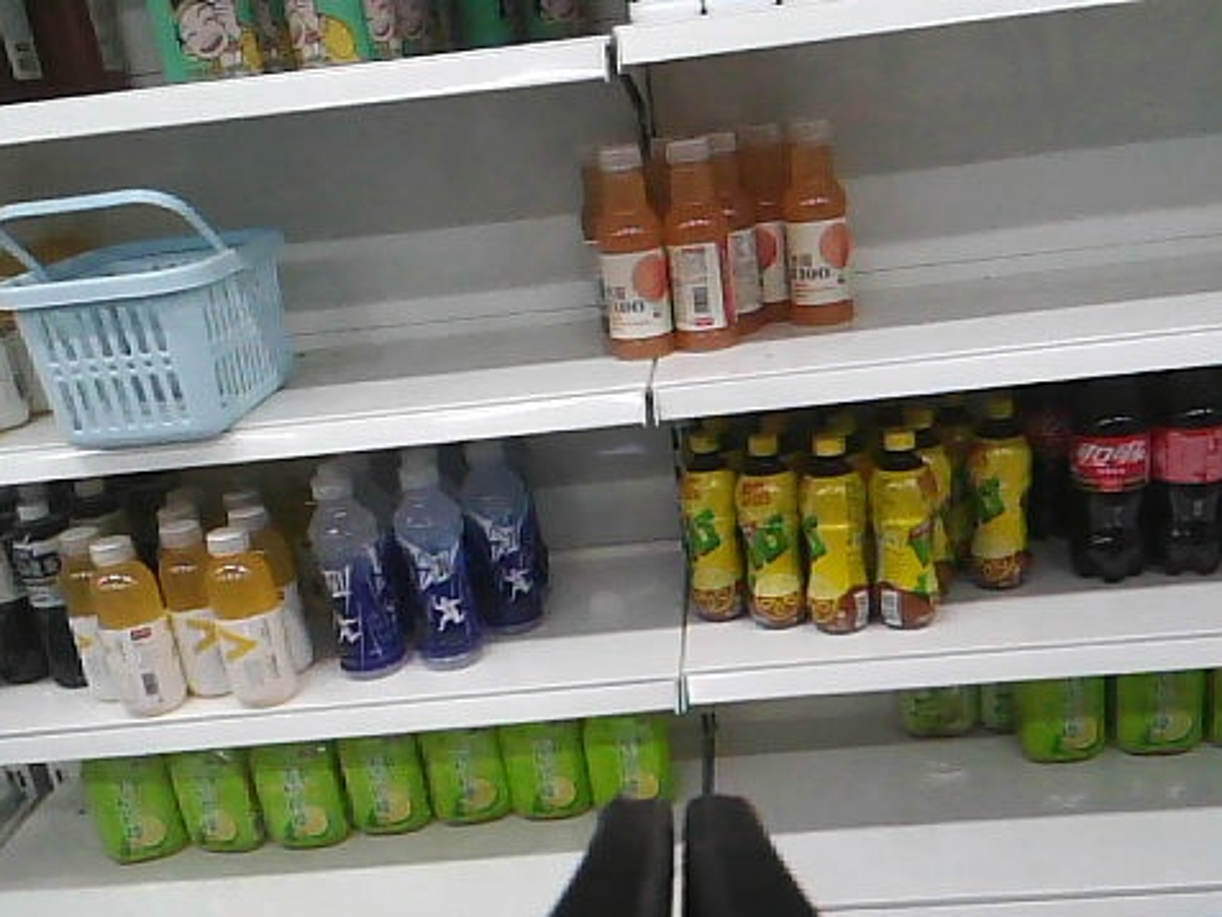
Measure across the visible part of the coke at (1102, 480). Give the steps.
Real size ≈ 7.2 cm
Edges: (1072, 480), (1146, 480)
Apparent size = 1146 - 1072 = 74 px
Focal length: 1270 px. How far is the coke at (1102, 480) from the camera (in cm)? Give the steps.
Distance = focal length · real size / apparent size = 1270 · 7.2 / 74 = 123.6 cm
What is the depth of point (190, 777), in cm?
148.9
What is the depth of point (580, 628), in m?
1.403
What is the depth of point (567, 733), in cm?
146.6
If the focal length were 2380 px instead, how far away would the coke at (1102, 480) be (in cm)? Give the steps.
Distance = focal length · real size / apparent size = 2380 · 7.2 / 74 = 231.6 cm
